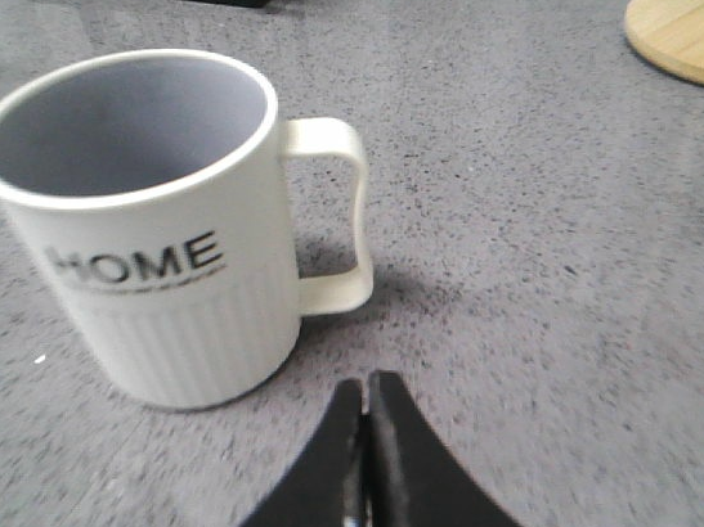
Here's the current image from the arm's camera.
What's the depth to point (471,156)?
1. 54.6cm
2. 31.8cm
=> 2
What's the depth to point (444,303)?
1. 24.8cm
2. 44.5cm
=> 1
What's the depth to point (461,370)?
1. 5.9cm
2. 3.1cm
3. 22.5cm
4. 11.6cm
=> 3
What's the depth to point (575,16)?
1. 68.8cm
2. 42.8cm
=> 2
What's the depth to point (373,314)?
1. 9.1cm
2. 5.5cm
3. 24.6cm
4. 15.0cm
=> 3
